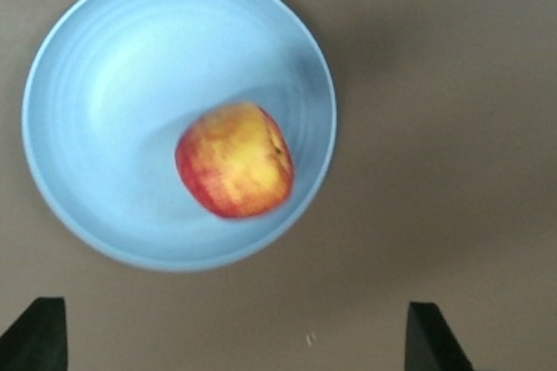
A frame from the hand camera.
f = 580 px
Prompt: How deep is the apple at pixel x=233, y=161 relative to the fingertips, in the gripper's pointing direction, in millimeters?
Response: 177 millimeters

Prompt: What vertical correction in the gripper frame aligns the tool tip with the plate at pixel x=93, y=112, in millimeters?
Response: up 47 millimeters

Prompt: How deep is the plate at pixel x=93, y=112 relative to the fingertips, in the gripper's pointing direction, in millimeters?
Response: 223 millimeters

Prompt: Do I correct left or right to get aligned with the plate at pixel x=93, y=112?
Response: left

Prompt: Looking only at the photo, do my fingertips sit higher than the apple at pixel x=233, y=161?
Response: no

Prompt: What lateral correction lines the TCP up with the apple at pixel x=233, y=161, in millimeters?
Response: left 14 millimeters

